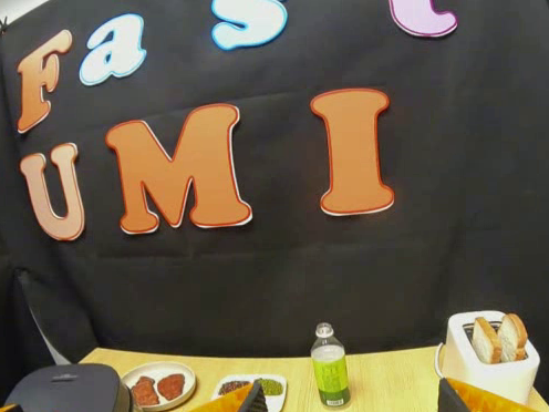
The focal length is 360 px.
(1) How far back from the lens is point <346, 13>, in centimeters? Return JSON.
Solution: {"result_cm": 70.6}
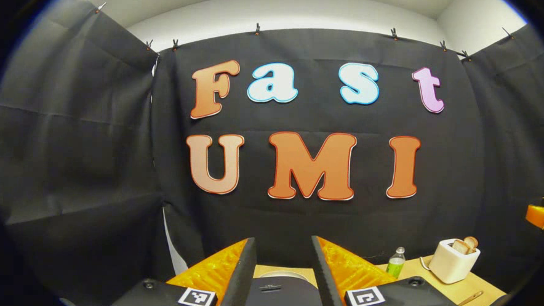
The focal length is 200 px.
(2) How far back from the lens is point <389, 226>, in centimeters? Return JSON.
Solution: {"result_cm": 72.8}
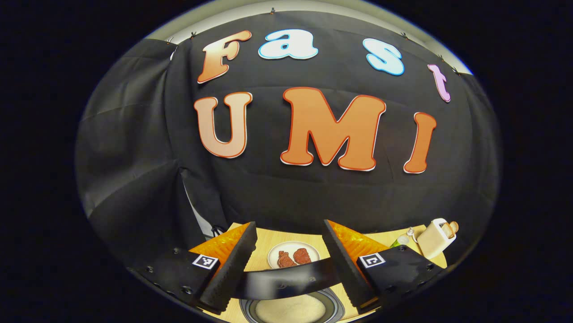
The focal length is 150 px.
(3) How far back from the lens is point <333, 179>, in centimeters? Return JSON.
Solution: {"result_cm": 54.7}
